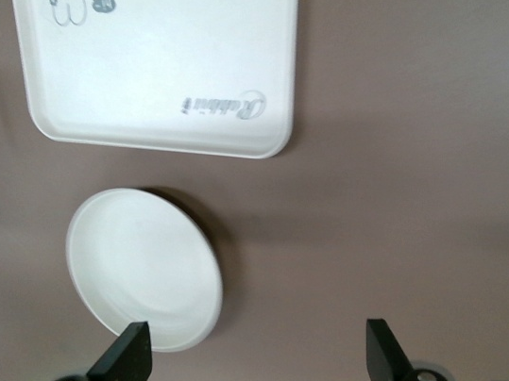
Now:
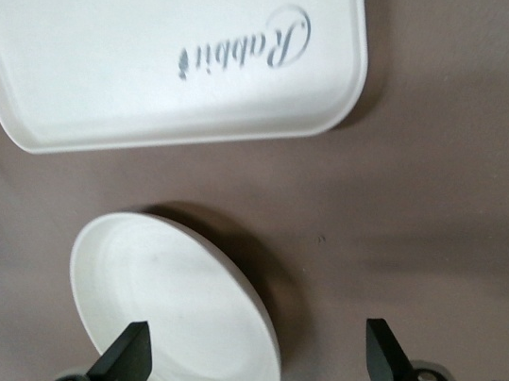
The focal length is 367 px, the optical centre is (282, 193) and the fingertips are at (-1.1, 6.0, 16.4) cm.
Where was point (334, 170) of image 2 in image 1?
[269, 179]
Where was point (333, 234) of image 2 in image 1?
[264, 217]
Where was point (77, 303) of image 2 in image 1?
[71, 258]
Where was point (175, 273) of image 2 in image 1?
[152, 235]
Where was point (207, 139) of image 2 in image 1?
[193, 151]
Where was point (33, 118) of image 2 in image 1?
[60, 116]
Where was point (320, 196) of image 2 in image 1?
[259, 193]
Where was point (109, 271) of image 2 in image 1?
[98, 232]
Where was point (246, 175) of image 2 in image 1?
[214, 176]
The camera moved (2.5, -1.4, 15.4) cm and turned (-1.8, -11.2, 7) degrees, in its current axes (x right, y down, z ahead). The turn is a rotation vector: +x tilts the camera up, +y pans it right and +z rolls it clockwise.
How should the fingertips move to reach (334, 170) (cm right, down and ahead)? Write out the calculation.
In image 1: (269, 179)
Lens distortion: small
Corrected for the turn = (269, 179) rotated by (1.8, 11.2, -7) degrees = (339, 164)
Disparity in y = 164 - 170 = -6 px, too small to triangulate
Estimated depth ≈ 20.1 cm
Right of the camera = (x - centre x) * depth / focal length = (334 - 282) * 20.1 / 367 = 2.8 cm
Down from the camera = (y - centre y) * depth / focal length = (170 - 193) * 20.1 / 367 = -1.3 cm
From the fingertips = (right, down, depth) - fingertips = (2.8, -1.3, 20.1) - (-1.1, 6.0, 16.4) = (3.9, -7.3, 3.7) cm
Between the fingers? no
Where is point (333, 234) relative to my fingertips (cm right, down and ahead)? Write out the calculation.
In image 1: (264, 217)
Lens distortion: small
Corrected for the turn = (264, 217) rotated by (1.8, 11.2, -7) degrees = (338, 203)
Disparity in y = 203 - 234 = -31 px
Pixels from centre = 203 - 193 = 10 px
Depth = (focal length * move down - pixels from centre * move ahead) / disparity = (367 * (-1.4) - 10 * 15.4) / (-31) = (-513.8 - 154) / (-31) = -667.8 / (-31) = 21.5 cm
Right of the camera = (x - centre x) * depth / focal length = (333 - 282) * 21.5 / 367 = 3.0 cm
Down from the camera = (y - centre y) * depth / focal length = (234 - 193) * 21.5 / 367 = 2.4 cm
From the fingertips = (right, down, depth) - fingertips = (3.0, 2.4, 21.5) - (-1.1, 6.0, 16.4) = (4.1, -3.6, 5.1) cm
Between the fingers? no
